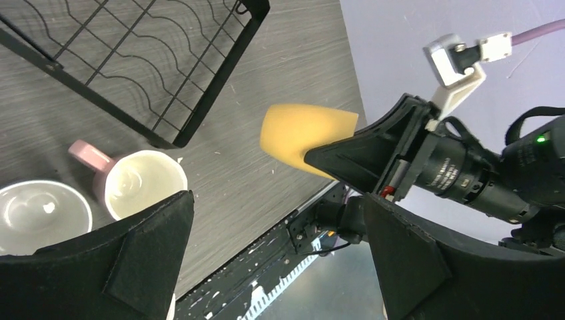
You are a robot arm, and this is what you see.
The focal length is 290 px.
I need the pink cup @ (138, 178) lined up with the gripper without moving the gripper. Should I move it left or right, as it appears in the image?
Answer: right
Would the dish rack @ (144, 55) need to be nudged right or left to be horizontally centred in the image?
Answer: right
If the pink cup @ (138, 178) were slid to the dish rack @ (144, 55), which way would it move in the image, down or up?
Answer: up
